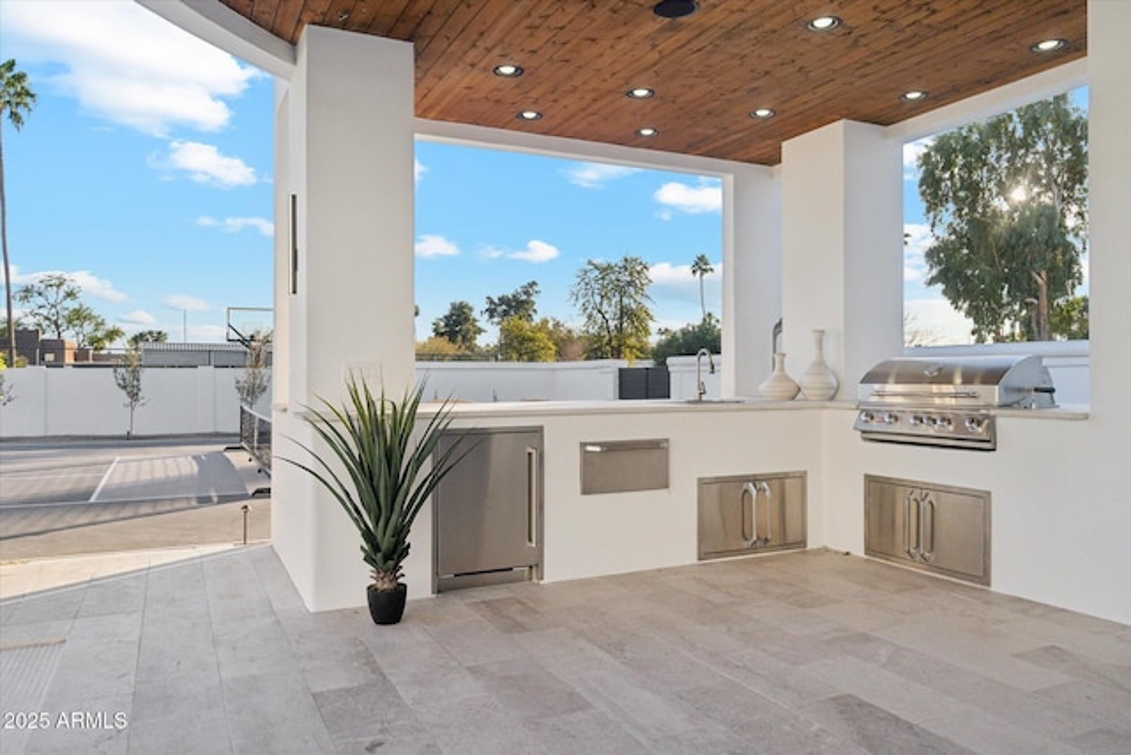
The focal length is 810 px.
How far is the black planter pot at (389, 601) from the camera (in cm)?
342.2
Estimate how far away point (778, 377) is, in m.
5.18
